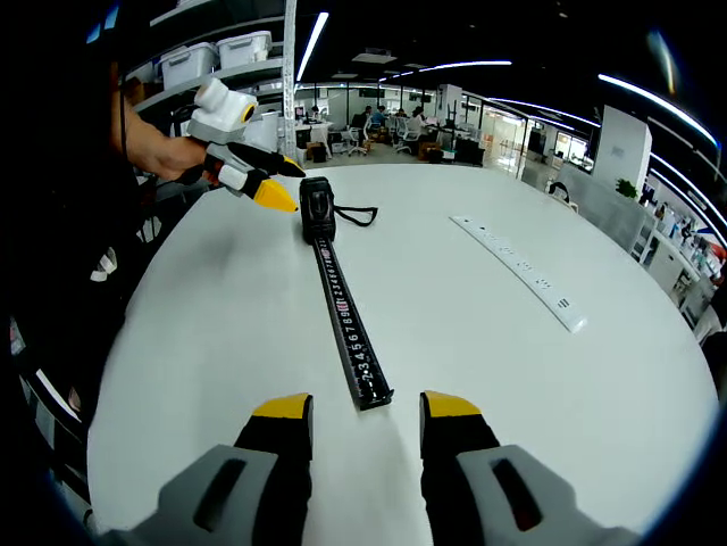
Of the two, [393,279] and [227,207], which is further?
[227,207]

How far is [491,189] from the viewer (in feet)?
2.004

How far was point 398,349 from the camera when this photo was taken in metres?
0.204

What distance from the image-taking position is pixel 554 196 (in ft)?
2.203

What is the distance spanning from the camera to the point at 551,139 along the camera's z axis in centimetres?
391.2

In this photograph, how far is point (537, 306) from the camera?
0.800 feet

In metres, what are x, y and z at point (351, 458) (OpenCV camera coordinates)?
(-0.011, 0.121, 0.131)

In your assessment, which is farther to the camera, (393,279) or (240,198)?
(240,198)

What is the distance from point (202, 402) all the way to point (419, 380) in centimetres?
18.6

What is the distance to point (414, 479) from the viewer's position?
4.64 inches

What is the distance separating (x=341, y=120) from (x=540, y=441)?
6.561 metres

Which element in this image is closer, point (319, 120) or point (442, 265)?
point (442, 265)

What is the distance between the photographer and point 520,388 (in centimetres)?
16.6

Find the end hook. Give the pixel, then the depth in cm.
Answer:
[374,397], 15.7 cm

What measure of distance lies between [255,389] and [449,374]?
0.531 ft

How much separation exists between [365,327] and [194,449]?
19.3 cm

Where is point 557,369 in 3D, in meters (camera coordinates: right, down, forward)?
(0.193, 0.090, 0.175)

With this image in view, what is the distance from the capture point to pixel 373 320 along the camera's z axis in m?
0.230
